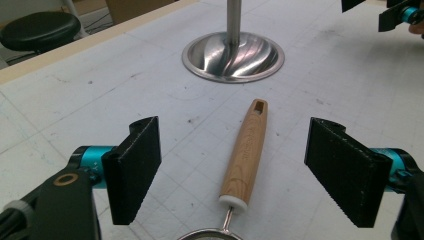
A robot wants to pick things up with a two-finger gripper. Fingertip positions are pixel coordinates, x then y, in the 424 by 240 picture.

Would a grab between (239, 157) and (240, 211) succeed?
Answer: No

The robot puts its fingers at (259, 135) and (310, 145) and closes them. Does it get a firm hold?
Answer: No

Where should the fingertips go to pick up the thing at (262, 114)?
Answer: [[223, 143], [274, 156]]

